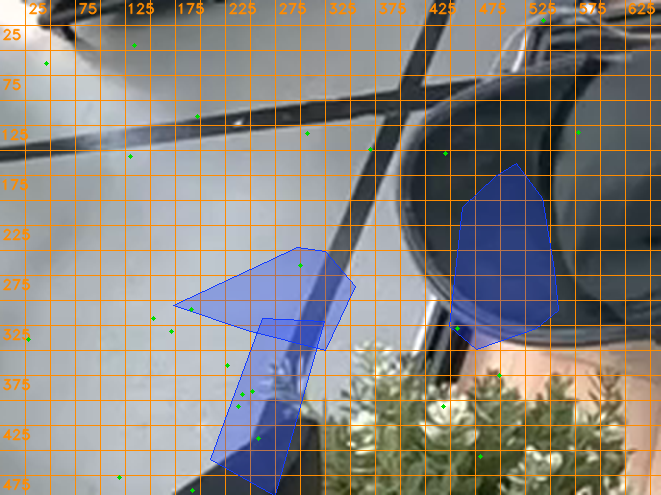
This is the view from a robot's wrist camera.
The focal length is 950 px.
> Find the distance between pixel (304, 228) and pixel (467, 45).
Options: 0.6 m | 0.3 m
0.6 m
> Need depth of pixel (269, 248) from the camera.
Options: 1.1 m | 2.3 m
2.3 m
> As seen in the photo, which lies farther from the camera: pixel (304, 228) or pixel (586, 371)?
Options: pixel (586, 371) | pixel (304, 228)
pixel (304, 228)
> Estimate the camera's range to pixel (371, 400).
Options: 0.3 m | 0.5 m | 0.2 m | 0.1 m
0.3 m
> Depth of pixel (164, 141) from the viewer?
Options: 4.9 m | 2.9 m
2.9 m
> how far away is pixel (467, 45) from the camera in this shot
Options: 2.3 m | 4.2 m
2.3 m
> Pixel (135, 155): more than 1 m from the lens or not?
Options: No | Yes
Yes
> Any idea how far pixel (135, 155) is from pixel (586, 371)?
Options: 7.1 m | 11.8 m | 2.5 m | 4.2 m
2.5 m
